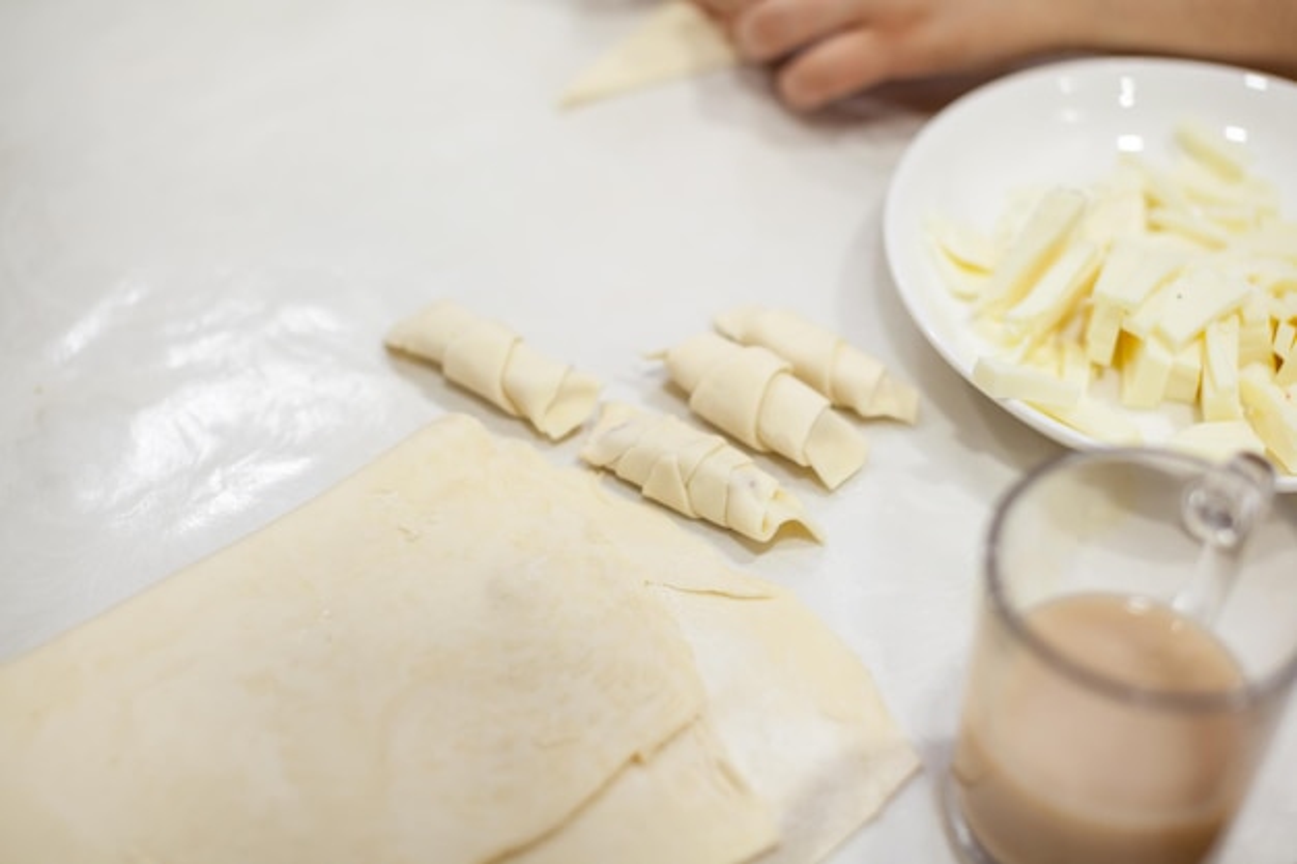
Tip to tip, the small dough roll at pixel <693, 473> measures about 7.8 cm.
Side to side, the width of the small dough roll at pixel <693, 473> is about 2.5 cm.
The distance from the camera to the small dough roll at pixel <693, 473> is 61.2 cm.
